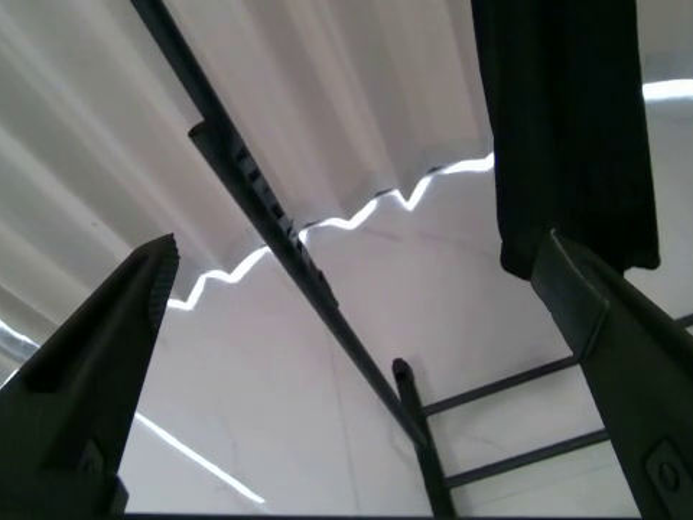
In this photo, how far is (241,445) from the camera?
3.413 feet

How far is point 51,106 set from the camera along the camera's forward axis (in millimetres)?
987

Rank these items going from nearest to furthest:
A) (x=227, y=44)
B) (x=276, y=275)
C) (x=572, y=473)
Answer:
(x=572, y=473) → (x=227, y=44) → (x=276, y=275)

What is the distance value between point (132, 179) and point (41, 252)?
0.34m

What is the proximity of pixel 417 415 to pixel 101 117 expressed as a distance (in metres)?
0.94

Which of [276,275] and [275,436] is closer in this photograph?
[275,436]

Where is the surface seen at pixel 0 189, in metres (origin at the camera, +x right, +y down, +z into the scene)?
(-0.834, -0.169, 1.074)

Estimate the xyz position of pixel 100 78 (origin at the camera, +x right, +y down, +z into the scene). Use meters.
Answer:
(-0.529, -0.389, 0.974)

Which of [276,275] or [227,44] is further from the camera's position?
[276,275]

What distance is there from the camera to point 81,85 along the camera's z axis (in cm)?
97.6

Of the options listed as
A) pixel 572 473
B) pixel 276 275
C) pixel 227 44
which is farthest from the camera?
pixel 276 275

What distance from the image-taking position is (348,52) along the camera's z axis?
1.08 m

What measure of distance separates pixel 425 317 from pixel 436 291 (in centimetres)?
7.6

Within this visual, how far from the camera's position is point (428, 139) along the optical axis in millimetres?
1328

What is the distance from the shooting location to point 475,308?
3.511ft

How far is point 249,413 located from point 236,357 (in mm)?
180

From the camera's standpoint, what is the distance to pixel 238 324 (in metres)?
1.30

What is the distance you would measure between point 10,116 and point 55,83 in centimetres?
12.9

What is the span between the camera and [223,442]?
106.3 centimetres

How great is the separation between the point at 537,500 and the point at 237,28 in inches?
41.62

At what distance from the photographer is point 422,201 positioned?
1365mm

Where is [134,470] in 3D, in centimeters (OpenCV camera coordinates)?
(-51.2, 50.9, 109.6)
